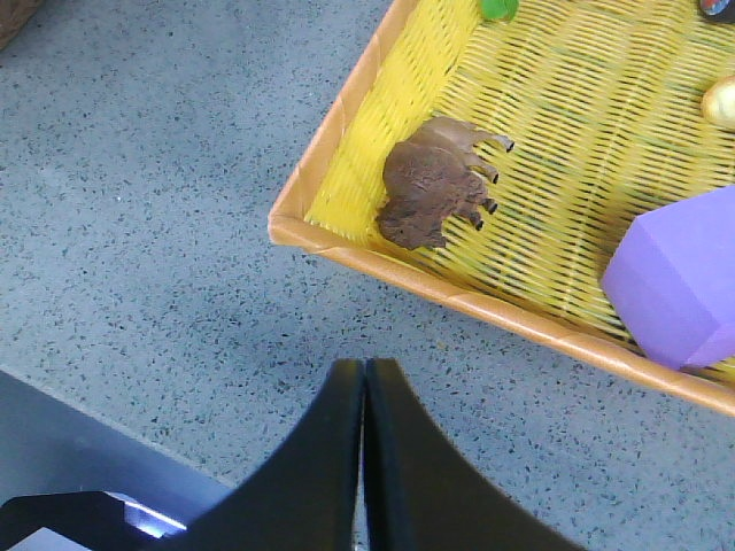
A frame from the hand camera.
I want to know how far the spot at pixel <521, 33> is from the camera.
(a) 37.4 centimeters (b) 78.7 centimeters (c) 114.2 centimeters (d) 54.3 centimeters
(a)
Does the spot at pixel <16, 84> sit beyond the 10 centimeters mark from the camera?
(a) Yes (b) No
(a)
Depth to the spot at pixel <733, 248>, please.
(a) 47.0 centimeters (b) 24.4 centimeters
(b)
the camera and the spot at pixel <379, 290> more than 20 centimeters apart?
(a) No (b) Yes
(b)
